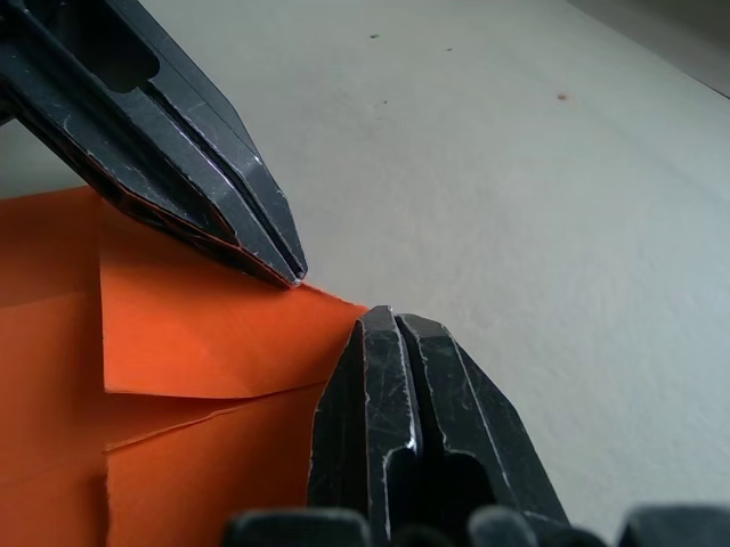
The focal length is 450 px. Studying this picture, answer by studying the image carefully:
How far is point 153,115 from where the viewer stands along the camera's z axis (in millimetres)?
88

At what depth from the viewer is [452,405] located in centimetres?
6.4

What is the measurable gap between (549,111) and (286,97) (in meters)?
0.089

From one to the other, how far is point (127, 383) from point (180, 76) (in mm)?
64

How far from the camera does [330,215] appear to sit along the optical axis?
0.123 metres

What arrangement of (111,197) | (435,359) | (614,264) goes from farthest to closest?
(614,264)
(111,197)
(435,359)

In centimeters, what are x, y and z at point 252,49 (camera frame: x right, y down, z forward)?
(-4.2, -8.2, 16.5)

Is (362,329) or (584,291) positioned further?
(584,291)

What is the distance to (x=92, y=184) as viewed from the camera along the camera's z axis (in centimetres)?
9.4

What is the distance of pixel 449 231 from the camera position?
0.404 feet

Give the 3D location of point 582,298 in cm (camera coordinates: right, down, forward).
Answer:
(5.5, 0.7, 11.2)

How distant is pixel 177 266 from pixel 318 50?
0.343 ft

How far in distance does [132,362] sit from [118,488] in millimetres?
24

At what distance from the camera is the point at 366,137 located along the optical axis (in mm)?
143

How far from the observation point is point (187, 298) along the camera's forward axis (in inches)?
4.09

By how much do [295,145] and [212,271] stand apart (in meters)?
0.051

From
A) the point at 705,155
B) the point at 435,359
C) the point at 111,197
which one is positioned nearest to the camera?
the point at 435,359

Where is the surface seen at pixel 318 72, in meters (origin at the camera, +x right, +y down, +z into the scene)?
(-0.017, -0.071, 0.160)

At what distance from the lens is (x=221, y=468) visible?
0.085 m

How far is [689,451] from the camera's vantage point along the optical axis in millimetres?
91

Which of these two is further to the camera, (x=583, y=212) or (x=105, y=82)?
(x=583, y=212)

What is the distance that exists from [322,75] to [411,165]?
0.053 metres

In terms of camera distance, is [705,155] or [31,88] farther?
[705,155]
